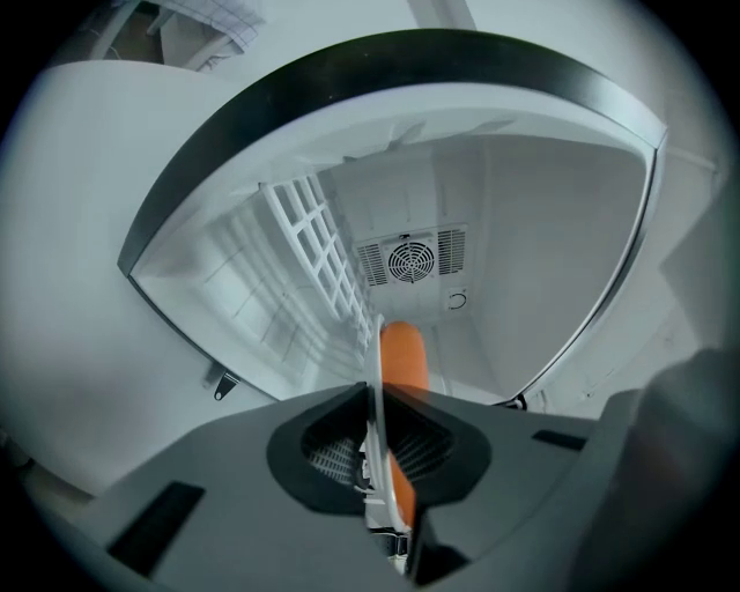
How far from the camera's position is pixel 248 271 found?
243 millimetres

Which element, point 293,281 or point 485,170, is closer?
point 485,170

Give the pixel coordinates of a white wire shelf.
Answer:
(327,265)

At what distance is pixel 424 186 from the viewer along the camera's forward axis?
217 mm

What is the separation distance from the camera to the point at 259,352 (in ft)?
0.802

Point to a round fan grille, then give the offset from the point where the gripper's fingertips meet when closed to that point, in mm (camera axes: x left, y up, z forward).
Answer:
[406,258], offset (-53, 119, 187)

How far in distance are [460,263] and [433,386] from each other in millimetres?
236

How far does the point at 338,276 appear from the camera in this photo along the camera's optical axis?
171 mm

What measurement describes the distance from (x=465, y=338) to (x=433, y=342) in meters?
0.072

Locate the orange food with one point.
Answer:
(404,356)

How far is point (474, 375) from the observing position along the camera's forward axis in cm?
28.5

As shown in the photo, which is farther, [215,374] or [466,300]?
[466,300]

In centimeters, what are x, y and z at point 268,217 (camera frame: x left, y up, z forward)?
(17.2, 13.1, 25.4)

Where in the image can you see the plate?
(375, 354)

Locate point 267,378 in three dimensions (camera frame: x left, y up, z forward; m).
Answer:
(0.171, -0.137, 0.248)

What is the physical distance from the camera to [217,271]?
190 mm

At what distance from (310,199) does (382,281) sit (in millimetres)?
220

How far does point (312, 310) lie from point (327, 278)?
26.7 cm

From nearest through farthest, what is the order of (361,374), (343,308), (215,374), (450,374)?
(343,308), (215,374), (450,374), (361,374)

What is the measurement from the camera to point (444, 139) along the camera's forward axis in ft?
0.553

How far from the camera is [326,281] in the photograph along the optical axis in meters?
0.158
